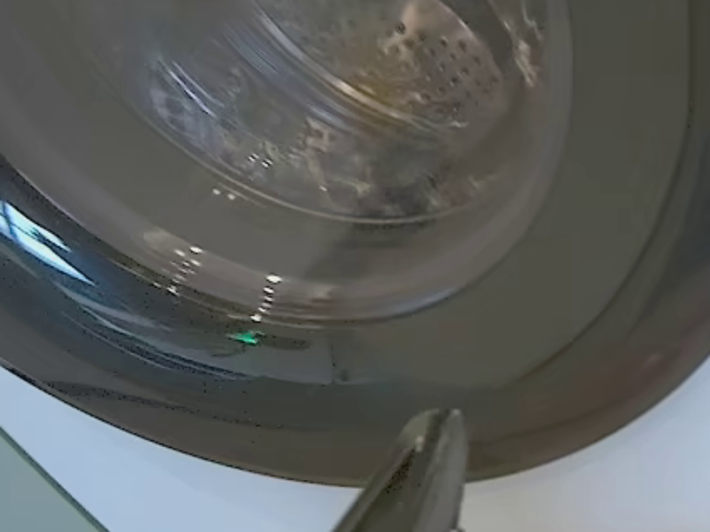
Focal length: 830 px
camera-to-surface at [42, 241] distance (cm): 49
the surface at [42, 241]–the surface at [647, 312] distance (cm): 31
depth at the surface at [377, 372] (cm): 46
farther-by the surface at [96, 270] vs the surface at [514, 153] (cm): 12
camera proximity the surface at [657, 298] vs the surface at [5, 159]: surface at [657, 298]
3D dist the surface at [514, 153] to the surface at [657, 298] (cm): 9
